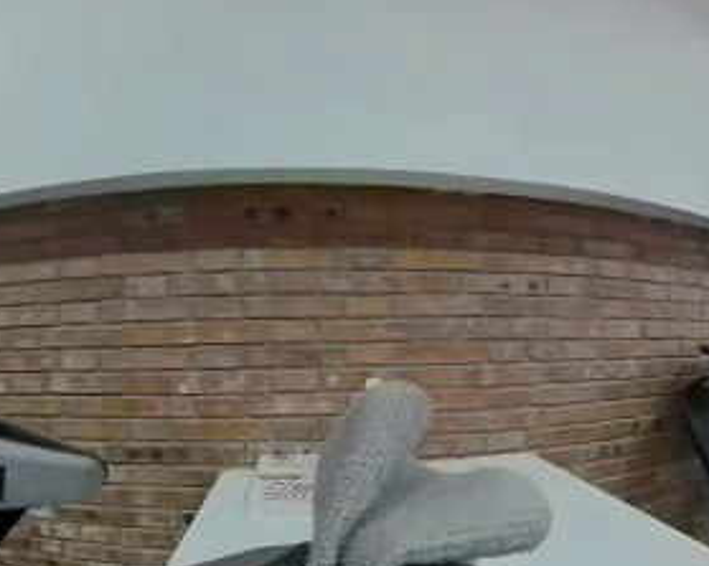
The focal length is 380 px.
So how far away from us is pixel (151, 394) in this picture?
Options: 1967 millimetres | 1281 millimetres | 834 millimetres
834 millimetres
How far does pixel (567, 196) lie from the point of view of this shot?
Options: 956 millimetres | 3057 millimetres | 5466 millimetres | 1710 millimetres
956 millimetres
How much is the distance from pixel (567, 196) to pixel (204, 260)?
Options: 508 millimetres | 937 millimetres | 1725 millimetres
937 millimetres
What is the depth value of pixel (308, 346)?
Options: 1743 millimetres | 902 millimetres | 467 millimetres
902 millimetres
